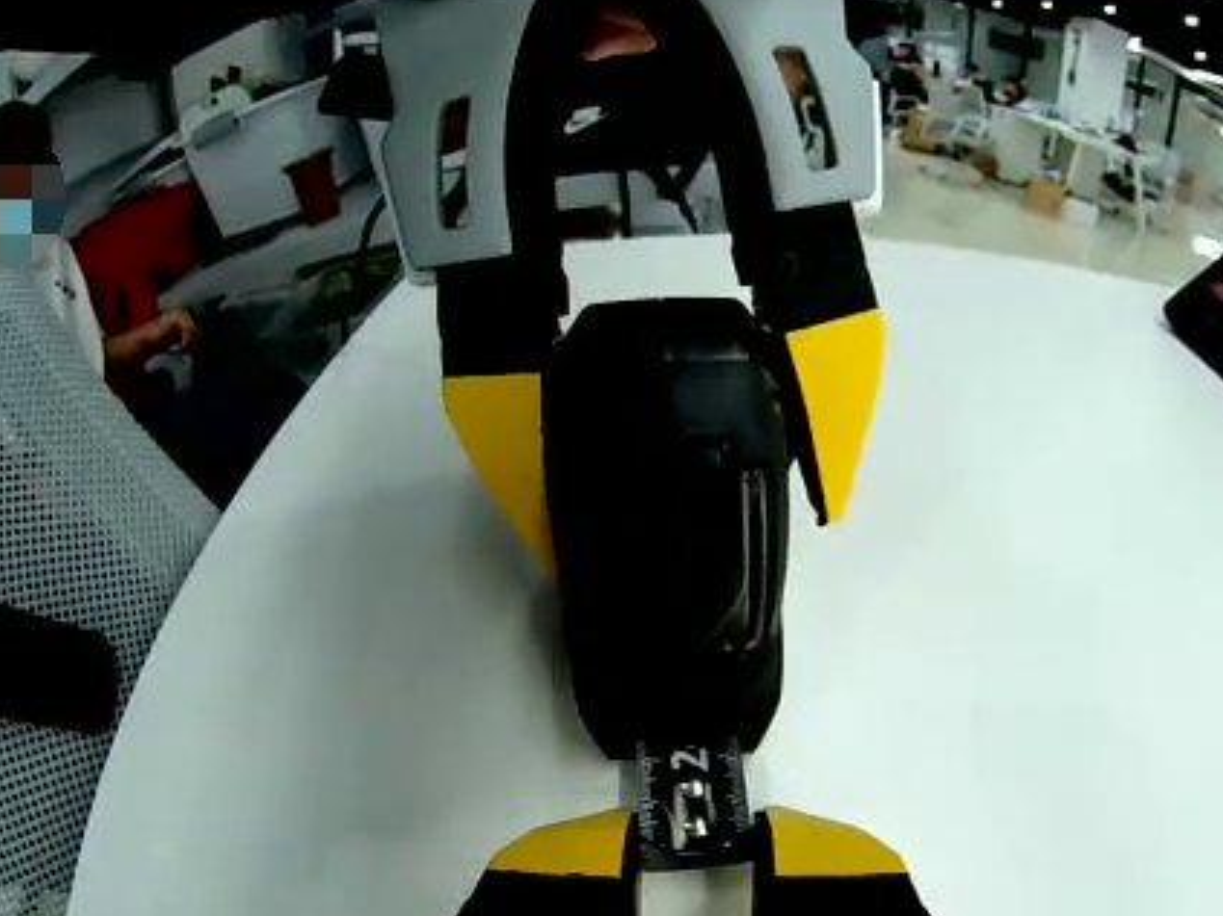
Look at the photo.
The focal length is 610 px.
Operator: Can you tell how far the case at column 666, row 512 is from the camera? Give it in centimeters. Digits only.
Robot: 10.2
